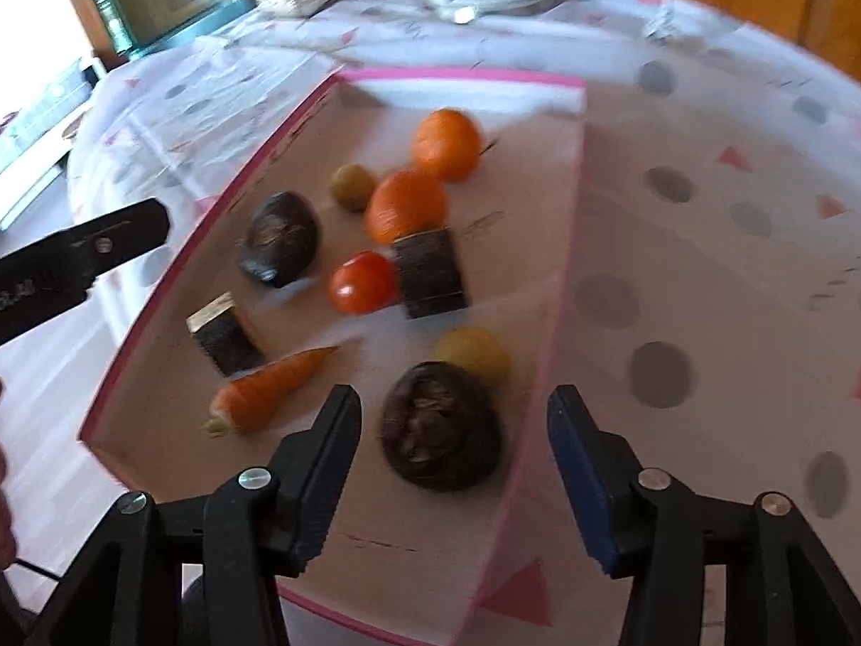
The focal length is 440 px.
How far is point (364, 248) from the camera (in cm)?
22.1
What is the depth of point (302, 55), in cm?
38.8
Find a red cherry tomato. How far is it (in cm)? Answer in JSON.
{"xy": [361, 286], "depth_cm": 17.9}
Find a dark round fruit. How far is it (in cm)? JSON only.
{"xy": [440, 431], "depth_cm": 13.1}
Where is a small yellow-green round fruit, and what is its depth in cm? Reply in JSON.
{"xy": [472, 350], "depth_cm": 15.7}
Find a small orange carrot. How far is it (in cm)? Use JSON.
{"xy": [243, 408], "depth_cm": 15.6}
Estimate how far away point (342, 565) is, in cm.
13.1
